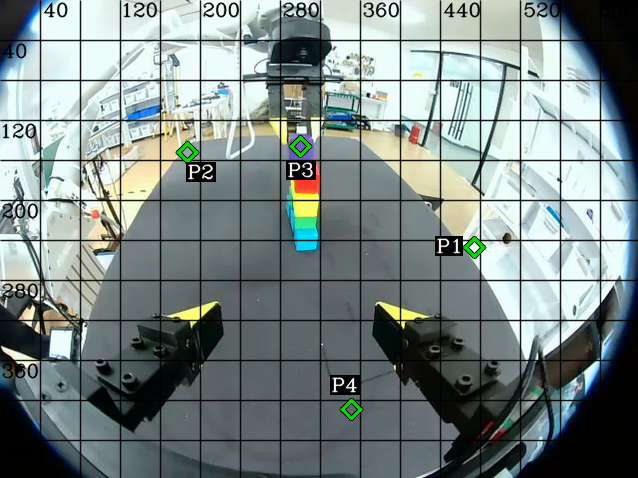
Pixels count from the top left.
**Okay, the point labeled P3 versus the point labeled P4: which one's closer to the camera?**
The point labeled P4

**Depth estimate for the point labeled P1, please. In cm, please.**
Roughly 120.8 cm

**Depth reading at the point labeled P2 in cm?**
Roughly 60.3 cm

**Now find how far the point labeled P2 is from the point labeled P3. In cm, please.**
Roughly 56.4 cm

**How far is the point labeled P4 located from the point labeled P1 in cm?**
Roughly 161.5 cm

